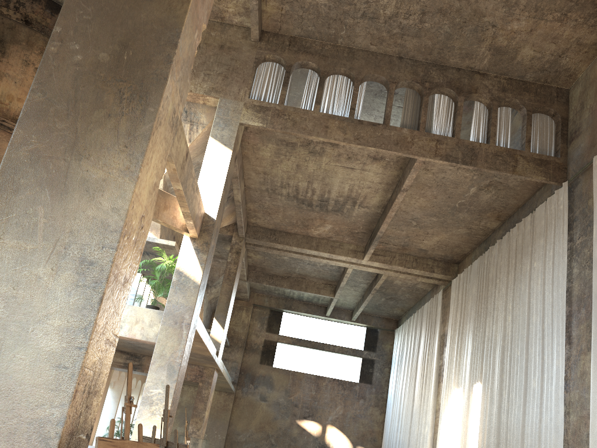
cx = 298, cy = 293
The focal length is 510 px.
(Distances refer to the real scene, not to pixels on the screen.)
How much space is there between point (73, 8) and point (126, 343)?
12296 millimetres

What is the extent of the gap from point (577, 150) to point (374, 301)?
1440cm

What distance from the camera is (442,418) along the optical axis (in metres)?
17.5

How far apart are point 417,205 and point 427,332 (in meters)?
7.29

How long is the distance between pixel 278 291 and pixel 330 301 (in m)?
2.82

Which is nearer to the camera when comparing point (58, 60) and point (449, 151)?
point (58, 60)

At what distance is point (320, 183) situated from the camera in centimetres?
1544

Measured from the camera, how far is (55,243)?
394cm

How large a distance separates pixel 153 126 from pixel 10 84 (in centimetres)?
332

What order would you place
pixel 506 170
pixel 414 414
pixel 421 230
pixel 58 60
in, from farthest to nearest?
pixel 414 414
pixel 421 230
pixel 506 170
pixel 58 60

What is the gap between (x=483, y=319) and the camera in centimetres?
1553

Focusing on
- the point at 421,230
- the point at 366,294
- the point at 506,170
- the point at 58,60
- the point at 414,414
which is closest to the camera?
the point at 58,60

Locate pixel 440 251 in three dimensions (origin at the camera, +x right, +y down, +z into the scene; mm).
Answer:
(5149, -1530, 18583)

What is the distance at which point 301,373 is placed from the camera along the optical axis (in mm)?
27385

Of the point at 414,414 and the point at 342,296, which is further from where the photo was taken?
the point at 342,296

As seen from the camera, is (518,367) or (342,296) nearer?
(518,367)

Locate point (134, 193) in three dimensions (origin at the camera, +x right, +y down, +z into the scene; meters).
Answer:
(-1.31, -0.80, 4.11)

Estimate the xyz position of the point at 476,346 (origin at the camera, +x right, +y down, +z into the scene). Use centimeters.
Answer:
(545, 164, 1572)

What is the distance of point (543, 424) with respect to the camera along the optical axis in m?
11.0

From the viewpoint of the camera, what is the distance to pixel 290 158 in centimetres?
1440

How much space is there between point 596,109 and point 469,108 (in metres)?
6.33

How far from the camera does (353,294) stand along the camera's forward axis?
83.0ft

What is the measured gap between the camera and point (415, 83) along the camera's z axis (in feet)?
42.2
